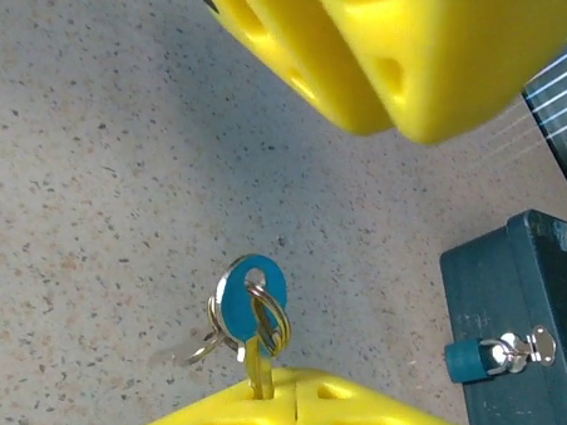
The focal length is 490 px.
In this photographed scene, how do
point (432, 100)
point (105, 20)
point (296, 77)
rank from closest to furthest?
point (432, 100)
point (296, 77)
point (105, 20)

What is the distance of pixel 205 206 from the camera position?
26.8 cm

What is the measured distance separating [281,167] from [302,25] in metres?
0.254

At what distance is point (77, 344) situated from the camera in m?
0.204

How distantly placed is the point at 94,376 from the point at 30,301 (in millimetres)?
41

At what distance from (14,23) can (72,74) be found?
37mm

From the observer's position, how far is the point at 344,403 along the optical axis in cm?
7.5

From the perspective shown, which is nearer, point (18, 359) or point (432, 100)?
point (432, 100)

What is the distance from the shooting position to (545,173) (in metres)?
0.527

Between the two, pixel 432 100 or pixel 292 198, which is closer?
pixel 432 100

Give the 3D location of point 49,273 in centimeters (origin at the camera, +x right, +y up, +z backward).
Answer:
(-10.0, -2.6, -21.0)

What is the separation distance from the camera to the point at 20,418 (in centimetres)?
18.3

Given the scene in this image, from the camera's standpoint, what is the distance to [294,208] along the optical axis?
0.996ft

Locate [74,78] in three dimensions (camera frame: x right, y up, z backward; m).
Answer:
(-0.109, 0.070, -0.256)

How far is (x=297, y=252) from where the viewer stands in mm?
291

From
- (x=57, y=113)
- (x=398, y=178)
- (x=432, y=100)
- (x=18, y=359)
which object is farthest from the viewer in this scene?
(x=398, y=178)

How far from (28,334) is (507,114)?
1.691 feet

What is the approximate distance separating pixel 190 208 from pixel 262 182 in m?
0.054

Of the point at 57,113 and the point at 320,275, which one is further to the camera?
the point at 320,275

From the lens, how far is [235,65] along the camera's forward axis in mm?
328

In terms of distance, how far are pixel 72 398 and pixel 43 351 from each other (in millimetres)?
22

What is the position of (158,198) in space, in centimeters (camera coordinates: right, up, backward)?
(-6.4, 0.7, -25.4)

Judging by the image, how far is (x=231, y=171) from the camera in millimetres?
289
